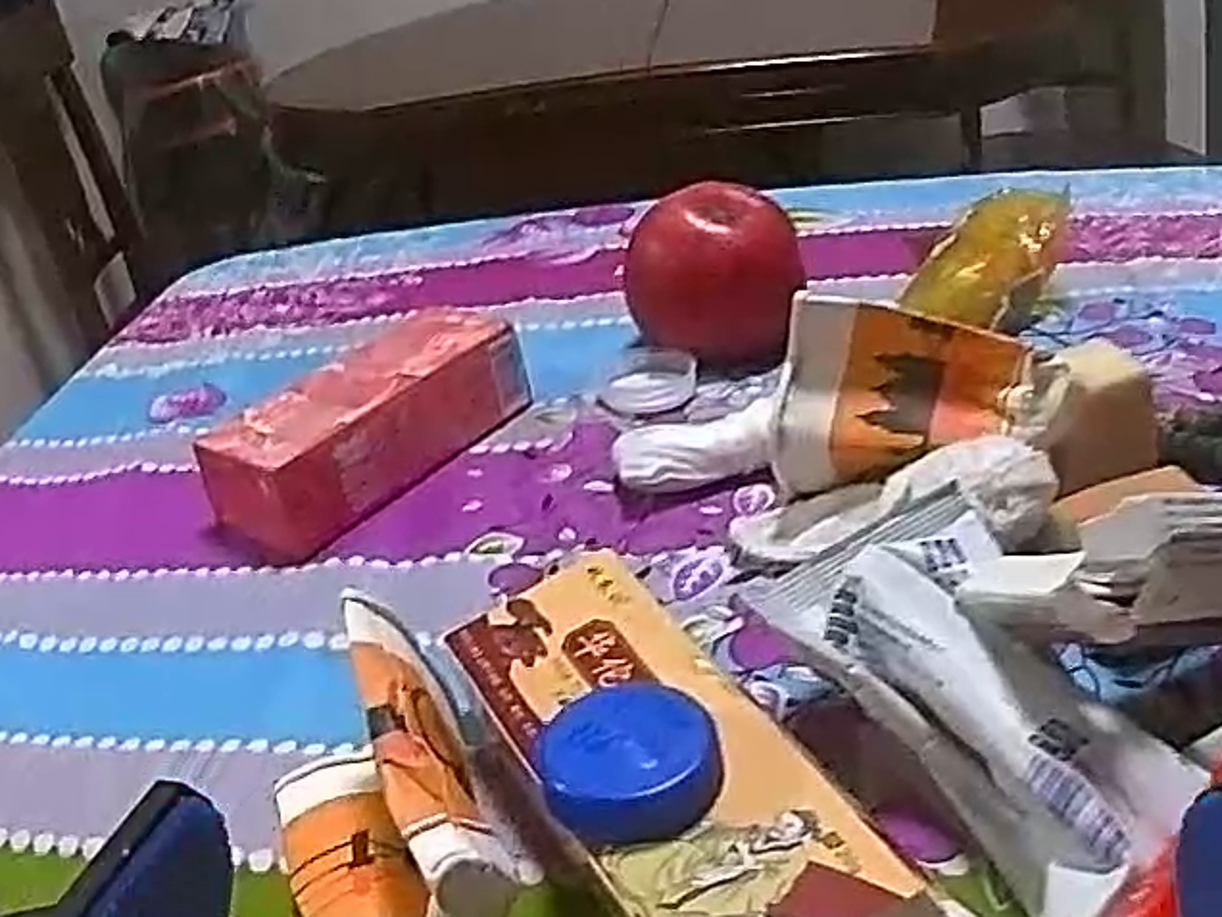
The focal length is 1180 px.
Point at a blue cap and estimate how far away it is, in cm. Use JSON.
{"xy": [629, 760], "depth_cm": 24.6}
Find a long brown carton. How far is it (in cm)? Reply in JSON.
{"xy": [763, 837], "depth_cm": 24.0}
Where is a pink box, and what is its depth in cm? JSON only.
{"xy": [360, 433], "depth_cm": 42.1}
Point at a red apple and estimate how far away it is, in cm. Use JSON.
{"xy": [715, 270], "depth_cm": 48.9}
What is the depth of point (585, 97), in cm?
119.7
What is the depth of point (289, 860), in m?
0.265
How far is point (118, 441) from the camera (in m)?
0.516
